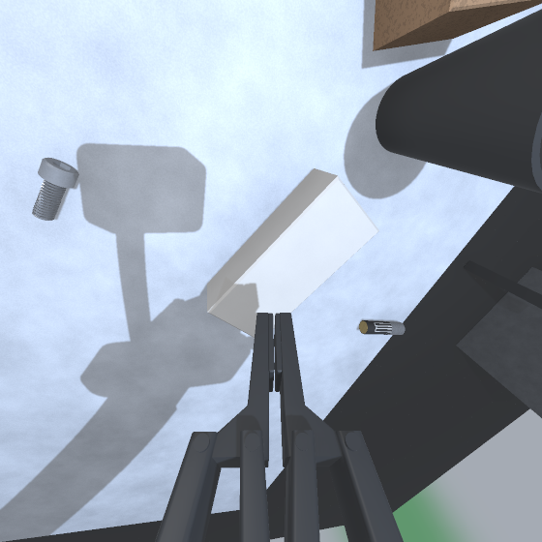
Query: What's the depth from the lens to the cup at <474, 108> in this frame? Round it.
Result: 9 centimetres
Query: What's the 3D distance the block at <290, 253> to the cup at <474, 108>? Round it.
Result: 10 centimetres
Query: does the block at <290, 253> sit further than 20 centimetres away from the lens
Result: no
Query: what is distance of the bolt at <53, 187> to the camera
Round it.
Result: 13 centimetres
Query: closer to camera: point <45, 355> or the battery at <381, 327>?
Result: point <45, 355>
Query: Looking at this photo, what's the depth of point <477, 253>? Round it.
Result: 140 centimetres
